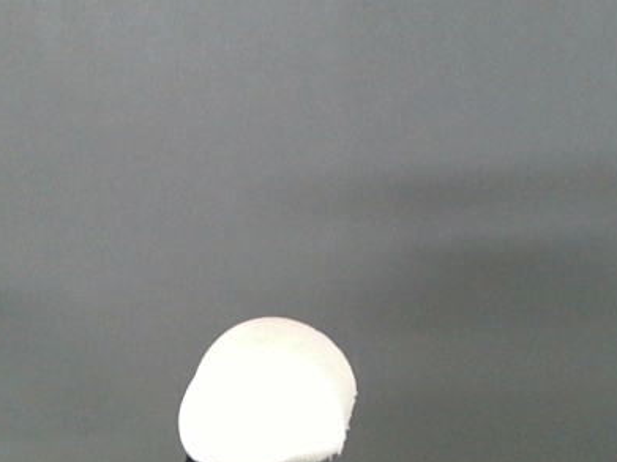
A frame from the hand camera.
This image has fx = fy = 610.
In the actual world, the spot at (471,156) is how far from the spot at (265,402)?
37.4 cm
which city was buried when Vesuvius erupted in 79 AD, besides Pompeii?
Herculaneum was also buried in that eruption.
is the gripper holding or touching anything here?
No gripper visible, so can't tell
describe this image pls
A bright white rounded object sits at the bottom edge against a plain, blurry grey background with faint darker bands.
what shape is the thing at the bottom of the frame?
It's roughly round, with the bottom cut off by the frame edge.
Please report the distance between the lens and the spot at (265,402).
14.1 cm
Give me the depth of the spot at (418,63).
45.7 cm
Please tell me the depth of the spot at (122,104) as seen from the camera.
46.5 cm
